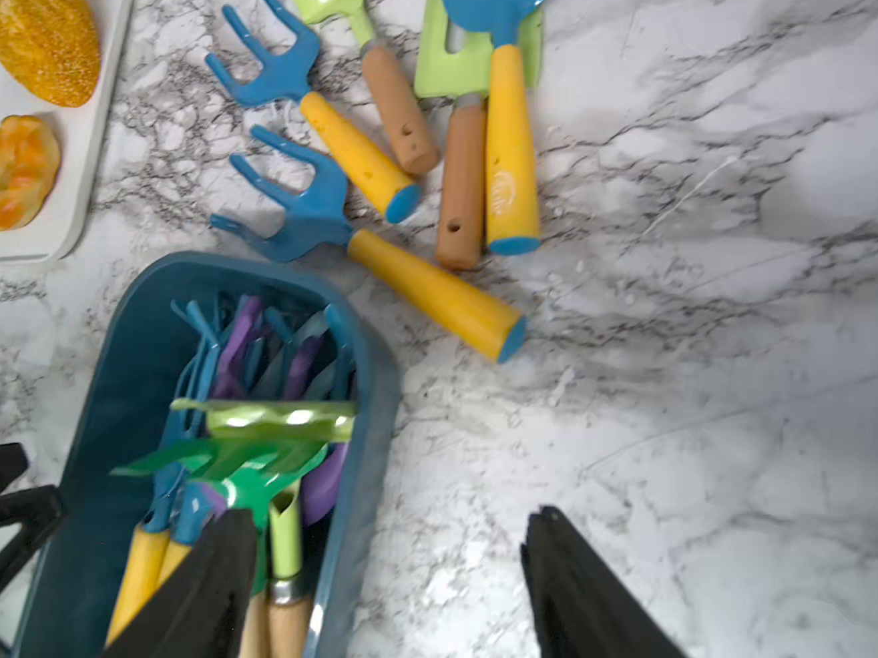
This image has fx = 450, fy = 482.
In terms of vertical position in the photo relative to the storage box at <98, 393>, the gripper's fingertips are further down.
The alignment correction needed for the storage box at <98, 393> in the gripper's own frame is 6.1 inches left and 2.7 inches down.
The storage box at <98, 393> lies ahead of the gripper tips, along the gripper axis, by 4.9 inches.
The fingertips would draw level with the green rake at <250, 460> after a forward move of 3.0 inches.
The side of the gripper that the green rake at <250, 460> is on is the left.
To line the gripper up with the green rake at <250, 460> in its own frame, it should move 2.3 inches left and 2.3 inches down.
